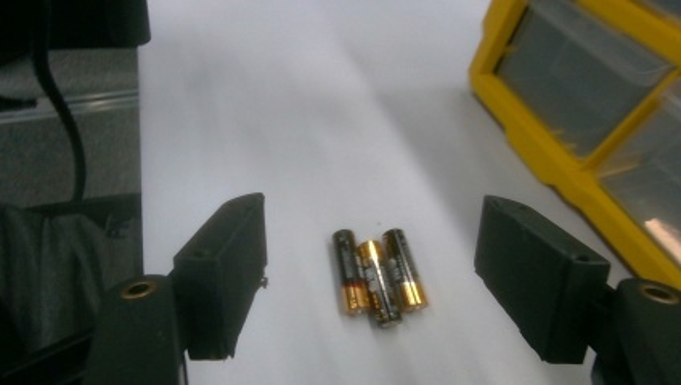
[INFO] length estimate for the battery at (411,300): 4.7 cm.
